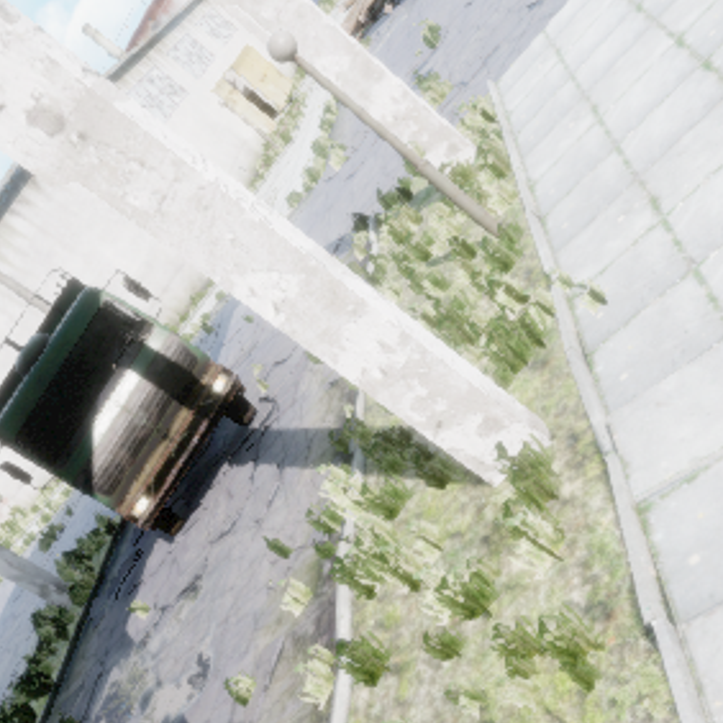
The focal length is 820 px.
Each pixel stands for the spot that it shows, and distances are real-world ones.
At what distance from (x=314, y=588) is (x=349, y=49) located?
7531 millimetres

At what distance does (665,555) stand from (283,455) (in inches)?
302

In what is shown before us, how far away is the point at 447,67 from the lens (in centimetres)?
1915

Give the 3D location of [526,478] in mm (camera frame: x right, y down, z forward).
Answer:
(1233, 937, 6460)

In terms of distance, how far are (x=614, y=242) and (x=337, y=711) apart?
4.90 meters

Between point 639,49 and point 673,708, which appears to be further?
point 639,49

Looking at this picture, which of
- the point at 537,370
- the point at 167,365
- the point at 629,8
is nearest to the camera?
the point at 537,370

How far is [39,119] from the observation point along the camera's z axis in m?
5.60

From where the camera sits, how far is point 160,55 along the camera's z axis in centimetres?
4439

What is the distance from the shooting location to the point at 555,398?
7.20 m

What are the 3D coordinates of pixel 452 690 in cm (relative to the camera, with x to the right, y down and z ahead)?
(64, 238, 573)

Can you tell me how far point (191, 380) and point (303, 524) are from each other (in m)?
4.07

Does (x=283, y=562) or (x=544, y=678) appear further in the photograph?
(x=283, y=562)

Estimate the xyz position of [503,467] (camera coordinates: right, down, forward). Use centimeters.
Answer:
(104, 85, 636)

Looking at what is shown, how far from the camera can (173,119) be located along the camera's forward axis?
1567 inches

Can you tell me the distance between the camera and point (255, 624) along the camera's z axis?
915cm

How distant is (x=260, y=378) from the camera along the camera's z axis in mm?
15873

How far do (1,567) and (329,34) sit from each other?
1317cm

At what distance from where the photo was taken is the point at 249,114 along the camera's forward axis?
156ft

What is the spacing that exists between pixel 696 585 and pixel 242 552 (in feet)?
23.9

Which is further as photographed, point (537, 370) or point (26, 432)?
point (26, 432)

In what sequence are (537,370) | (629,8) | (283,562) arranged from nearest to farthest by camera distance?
(537,370) → (283,562) → (629,8)

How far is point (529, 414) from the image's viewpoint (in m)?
6.93
